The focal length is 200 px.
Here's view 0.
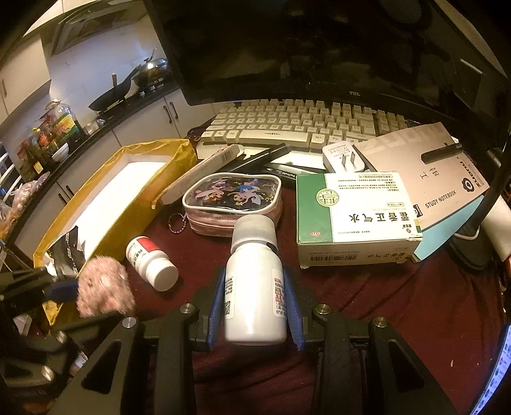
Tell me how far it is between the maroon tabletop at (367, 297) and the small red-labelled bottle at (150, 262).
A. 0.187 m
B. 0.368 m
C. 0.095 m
A
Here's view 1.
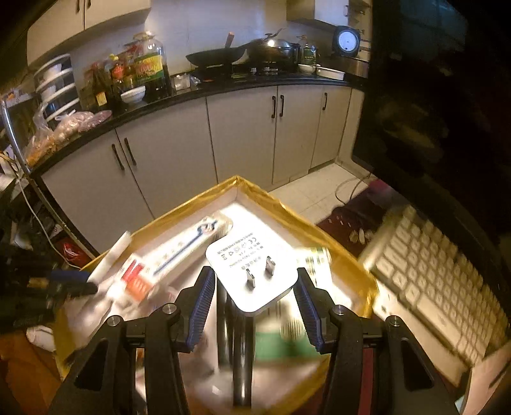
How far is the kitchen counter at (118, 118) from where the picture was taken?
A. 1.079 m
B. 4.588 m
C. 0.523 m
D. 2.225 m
C
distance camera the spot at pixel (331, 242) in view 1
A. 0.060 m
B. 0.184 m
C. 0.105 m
B
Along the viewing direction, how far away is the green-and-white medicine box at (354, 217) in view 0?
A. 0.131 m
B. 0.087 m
A
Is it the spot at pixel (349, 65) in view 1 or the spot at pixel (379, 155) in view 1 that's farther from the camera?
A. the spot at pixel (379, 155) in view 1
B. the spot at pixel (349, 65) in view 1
B
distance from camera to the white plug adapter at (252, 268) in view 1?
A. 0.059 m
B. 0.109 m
B
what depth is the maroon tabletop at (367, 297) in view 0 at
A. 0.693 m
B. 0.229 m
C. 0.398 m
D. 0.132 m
D
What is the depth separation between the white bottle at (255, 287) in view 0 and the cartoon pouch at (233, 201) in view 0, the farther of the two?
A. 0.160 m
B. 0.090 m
B
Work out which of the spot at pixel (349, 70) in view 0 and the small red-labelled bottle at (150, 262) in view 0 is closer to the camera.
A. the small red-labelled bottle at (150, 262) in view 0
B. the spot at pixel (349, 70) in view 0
A
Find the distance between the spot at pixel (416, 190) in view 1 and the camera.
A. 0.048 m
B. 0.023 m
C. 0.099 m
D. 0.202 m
D
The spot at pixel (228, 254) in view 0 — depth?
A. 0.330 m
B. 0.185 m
B
